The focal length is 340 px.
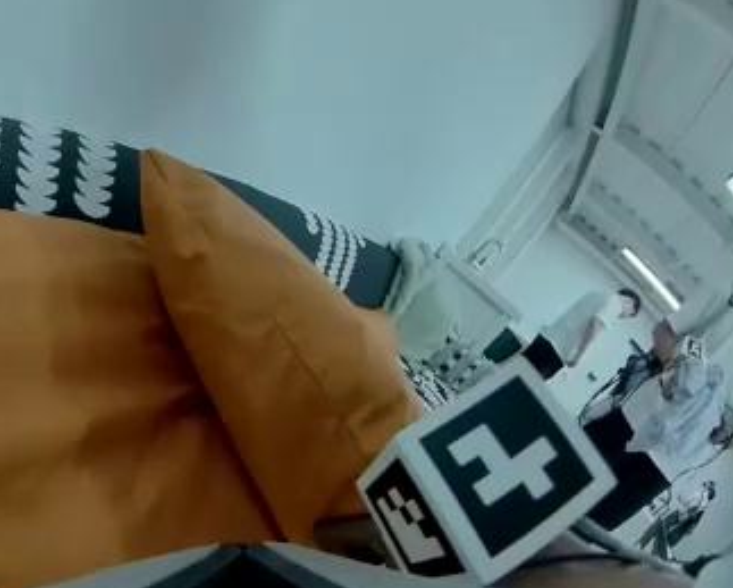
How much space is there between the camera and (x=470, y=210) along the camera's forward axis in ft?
6.05

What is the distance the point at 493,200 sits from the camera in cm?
205.6

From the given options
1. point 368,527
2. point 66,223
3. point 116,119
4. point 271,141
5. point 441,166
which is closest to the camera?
point 368,527

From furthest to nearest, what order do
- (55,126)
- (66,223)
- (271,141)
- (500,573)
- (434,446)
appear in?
1. (271,141)
2. (55,126)
3. (66,223)
4. (434,446)
5. (500,573)

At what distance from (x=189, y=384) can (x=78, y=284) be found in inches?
5.38

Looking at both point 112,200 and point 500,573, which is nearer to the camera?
point 500,573

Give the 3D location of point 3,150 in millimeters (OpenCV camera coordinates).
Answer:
(-325, -170, 212)

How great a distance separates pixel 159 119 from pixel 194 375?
0.36 meters

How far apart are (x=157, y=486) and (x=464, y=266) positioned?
1804mm

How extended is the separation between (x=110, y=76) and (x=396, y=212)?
93.9 cm

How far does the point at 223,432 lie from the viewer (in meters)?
0.27

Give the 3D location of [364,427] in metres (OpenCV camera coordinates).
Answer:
(0.002, 0.088, 0.220)

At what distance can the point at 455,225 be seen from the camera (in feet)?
5.95

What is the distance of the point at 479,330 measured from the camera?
1.85m

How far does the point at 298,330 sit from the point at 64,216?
29.0 centimetres

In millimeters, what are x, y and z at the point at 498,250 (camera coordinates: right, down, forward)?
(808, -276, 2237)

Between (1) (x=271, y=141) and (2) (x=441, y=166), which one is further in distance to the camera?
(2) (x=441, y=166)

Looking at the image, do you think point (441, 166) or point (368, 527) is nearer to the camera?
point (368, 527)

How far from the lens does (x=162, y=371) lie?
25.2cm

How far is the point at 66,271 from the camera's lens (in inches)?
8.89

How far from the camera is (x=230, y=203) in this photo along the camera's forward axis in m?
0.30

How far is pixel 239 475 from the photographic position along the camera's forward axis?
0.25 metres

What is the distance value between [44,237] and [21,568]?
27.9 cm
